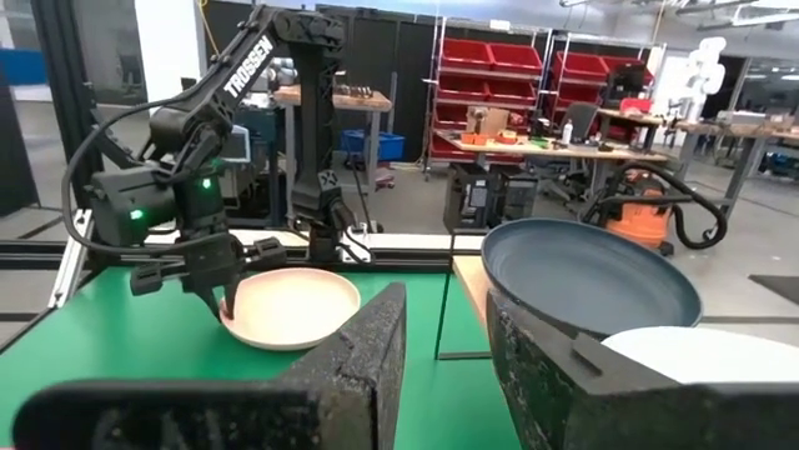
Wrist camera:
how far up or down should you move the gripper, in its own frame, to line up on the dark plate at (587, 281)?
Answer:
0.134 m down.
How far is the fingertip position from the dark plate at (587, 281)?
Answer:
0.336 m.
